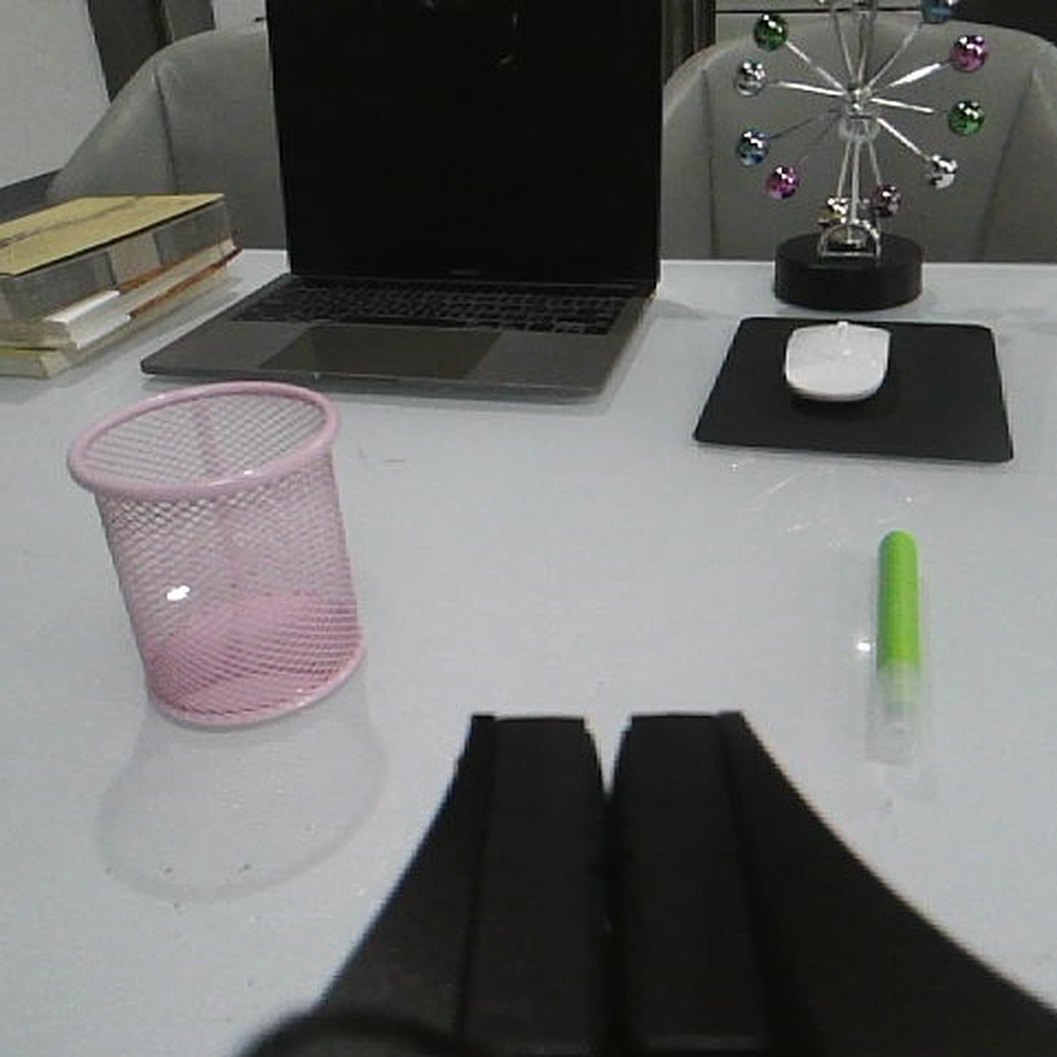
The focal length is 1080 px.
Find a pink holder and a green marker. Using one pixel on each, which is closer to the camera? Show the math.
Pink holder: at (212, 485), depth ~ 34.3 cm
Green marker: at (897, 600), depth ~ 41.8 cm
Comparison: 34.3 < 41.8
Closer to the camera: pink holder
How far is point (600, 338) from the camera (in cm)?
70.4
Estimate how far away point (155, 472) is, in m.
0.41
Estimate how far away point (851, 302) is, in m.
0.76
